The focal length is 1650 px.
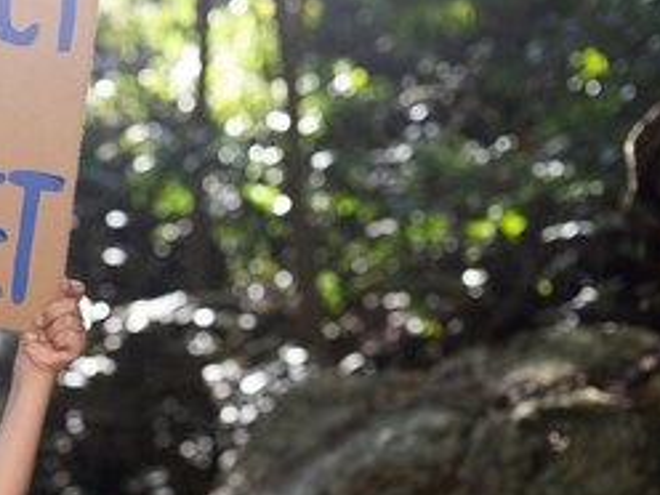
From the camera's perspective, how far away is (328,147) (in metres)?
6.09

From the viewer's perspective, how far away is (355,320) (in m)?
5.58

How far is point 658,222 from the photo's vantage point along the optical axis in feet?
14.1

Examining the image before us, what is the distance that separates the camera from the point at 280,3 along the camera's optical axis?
5.16 m

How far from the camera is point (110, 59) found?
305 inches

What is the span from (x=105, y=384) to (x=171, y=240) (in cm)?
99

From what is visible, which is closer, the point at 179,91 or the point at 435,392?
the point at 435,392

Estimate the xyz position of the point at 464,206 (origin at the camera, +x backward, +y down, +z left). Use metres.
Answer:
(-5.40, -0.13, -0.43)

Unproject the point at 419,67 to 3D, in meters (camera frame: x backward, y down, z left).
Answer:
(-7.40, -0.79, -0.38)

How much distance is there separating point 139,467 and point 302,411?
151 cm

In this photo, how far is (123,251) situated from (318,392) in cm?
223

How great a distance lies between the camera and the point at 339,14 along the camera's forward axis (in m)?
8.59

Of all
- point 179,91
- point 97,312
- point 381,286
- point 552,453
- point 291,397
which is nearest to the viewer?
point 97,312

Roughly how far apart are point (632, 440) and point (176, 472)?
7.42 ft

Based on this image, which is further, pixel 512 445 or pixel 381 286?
pixel 381 286

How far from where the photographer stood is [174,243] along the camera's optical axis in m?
6.77

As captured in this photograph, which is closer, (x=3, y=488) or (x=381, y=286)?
(x=3, y=488)

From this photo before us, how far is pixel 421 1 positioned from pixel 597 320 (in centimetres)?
295

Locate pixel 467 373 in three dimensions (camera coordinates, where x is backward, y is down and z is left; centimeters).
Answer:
(-428, 33, -35)

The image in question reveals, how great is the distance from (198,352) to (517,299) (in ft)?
4.06

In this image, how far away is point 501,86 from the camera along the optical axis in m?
6.17

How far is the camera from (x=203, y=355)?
585 centimetres

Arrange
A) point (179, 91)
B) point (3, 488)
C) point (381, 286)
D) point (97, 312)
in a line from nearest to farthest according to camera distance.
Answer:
point (3, 488) < point (97, 312) < point (381, 286) < point (179, 91)
